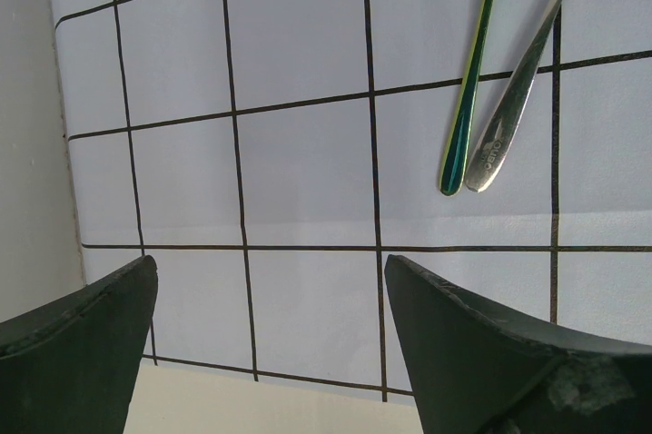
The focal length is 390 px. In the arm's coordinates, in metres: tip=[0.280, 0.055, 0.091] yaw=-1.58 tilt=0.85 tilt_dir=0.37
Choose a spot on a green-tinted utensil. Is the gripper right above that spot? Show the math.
Green-tinted utensil: at (456, 152)
Spot straight below the gripper: (328, 233)
Gap right in the image ≈ 0.066 m
Gap up in the image ≈ 0.046 m
Image right, in the arm's axes = (cos(yaw), sin(yaw)) = (cos(-1.58), sin(-1.58)) = (-0.009, -1.000)
Image up, in the arm's axes = (-sin(yaw), cos(yaw)) = (1.000, -0.009)
Move = gap right × image right + gap up × image up = 0.066 × (-0.009, -1.000) + 0.046 × (1.000, -0.009) = (0.045, -0.066) m
Target = tip + move = (0.280, 0.055) + (0.045, -0.066) = (0.325, -0.011) m
Length of the move = √(0.045² + (-0.066)²) = 0.080 m
Lined up (within 0.02 m)? 0.080 ≥ 0.02, so no
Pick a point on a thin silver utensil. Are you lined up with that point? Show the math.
Thin silver utensil: at (498, 132)
Spot straight below the gripper: (328, 233)
Gap right in the image ≈ 0.083 m
Gap up in the image ≈ 0.055 m
Image right, in the arm's axes = (cos(yaw), sin(yaw)) = (cos(-1.58), sin(-1.58)) = (-0.009, -1.000)
Image up, in the arm's axes = (-sin(yaw), cos(yaw)) = (1.000, -0.009)
Move = gap right × image right + gap up × image up = 0.083 × (-0.009, -1.000) + 0.055 × (1.000, -0.009) = (0.054, -0.083) m
Target = tip + move = (0.280, 0.055) + (0.054, -0.083) = (0.334, -0.028) m
Length of the move = √(0.054² + (-0.083)²) = 0.099 m
Lined up (within 0.02 m)? 0.099 ≥ 0.02, so no
